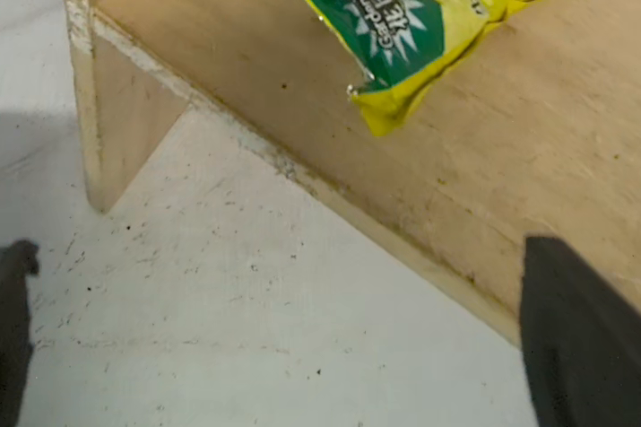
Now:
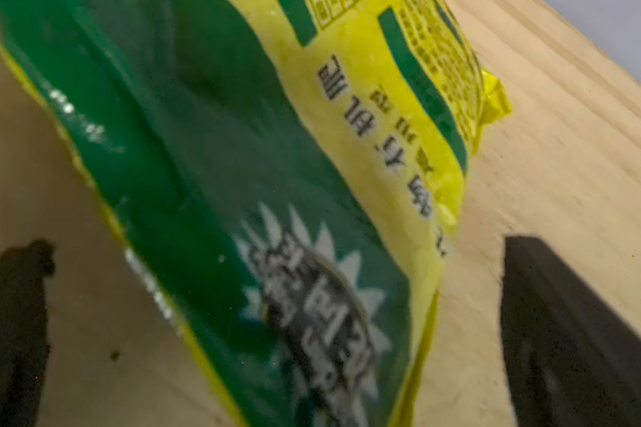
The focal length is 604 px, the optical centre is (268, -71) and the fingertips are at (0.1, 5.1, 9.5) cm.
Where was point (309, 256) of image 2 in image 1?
out of view
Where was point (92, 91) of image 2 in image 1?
out of view
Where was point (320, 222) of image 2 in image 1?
out of view
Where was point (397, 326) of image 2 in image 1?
[429, 22]
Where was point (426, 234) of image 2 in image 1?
out of view
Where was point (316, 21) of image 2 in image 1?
out of view
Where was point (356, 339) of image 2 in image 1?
[396, 11]
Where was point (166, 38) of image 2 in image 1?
out of view
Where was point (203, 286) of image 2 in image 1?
out of view
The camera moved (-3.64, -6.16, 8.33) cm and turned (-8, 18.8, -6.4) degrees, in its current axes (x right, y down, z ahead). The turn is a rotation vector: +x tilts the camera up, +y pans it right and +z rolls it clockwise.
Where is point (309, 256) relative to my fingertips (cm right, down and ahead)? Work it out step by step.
In image 1: out of view, so can't triangulate
Depth by eye ≈ 9.9 cm
Right of the camera ≈ 0.7 cm
Down from the camera ≈ 5.0 cm
From the fingertips = (right, down, depth) − fingertips = (0.7, 5.0, 9.9) − (0.1, 5.1, 9.5) = (0.6, -0.1, 0.4) cm
Between the fingers? yes
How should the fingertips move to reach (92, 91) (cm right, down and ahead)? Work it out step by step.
In image 1: out of view, so can't triangulate
Depth by eye ≈ 8.7 cm
Right of the camera = (x − centre x) × depth ÷ focal length = (92 − 268) × 8.7 ÷ 604 = -2.5 cm
Down from the camera = (y − centre y) × depth ÷ focal length = (91 − (-71)) × 8.7 ÷ 604 = 2.3 cm
From the fingertips = (right, down, depth) − fingertips = (-2.5, 2.3, 8.7) − (0.1, 5.1, 9.5) = (-2.6, -2.8, -0.8) cm
Between the fingers? no
